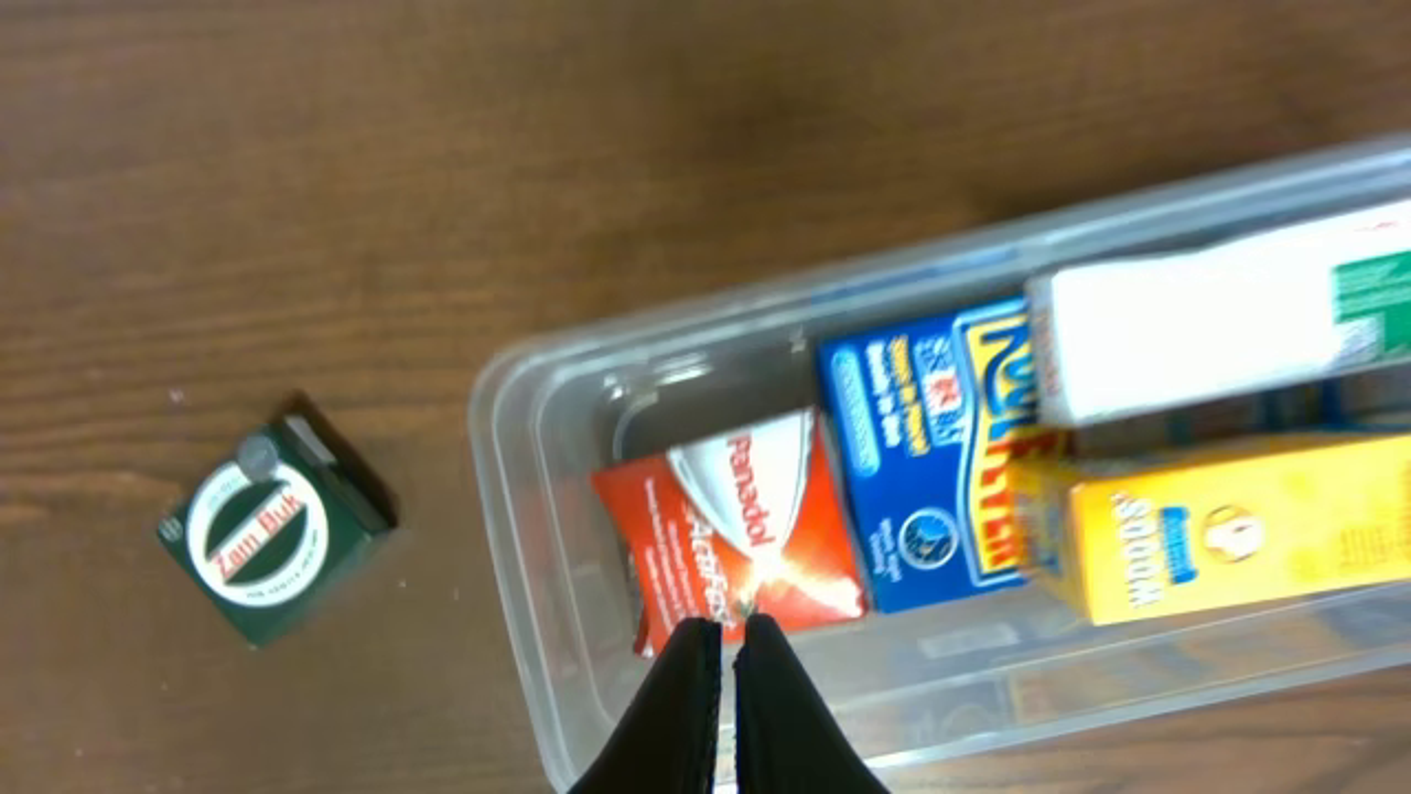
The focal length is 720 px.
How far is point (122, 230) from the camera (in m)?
0.304
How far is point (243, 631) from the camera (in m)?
0.273
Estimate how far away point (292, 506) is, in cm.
27.3
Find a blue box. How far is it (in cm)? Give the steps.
Location: (929, 378)
Edge pixels: (921, 321), (982, 592)
Size in the image = √((982 - 921)² + (592 - 321)²) = 278 px
Real size ≈ 9.8 cm
Distance from the camera = focal length × real size / size in the image = 720 × 9.8 / 278 = 25.4 cm
